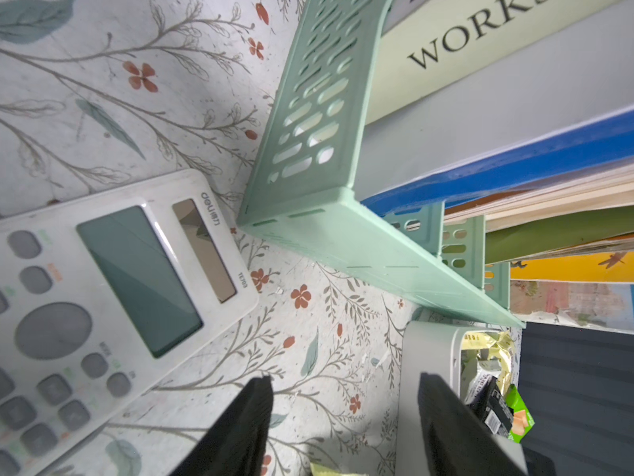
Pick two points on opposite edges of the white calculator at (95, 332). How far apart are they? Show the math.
Physical size ≈ 7.9 cm
Opposite edges: (60, 204), (118, 414)
Apparent size = √((118 - 60)² + (414 - 204)²) = 218 px
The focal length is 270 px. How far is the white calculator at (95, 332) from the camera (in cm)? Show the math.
Distance from the camera = focal length × physical size / apparent size = 270 × 7.9 / 218 = 9.8 cm
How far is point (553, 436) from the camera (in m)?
0.586
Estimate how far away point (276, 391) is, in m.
0.172
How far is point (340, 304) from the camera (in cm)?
21.9
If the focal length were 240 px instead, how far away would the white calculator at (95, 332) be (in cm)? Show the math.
Distance from the camera = focal length × physical size / apparent size = 240 × 7.9 / 218 = 8.7 cm
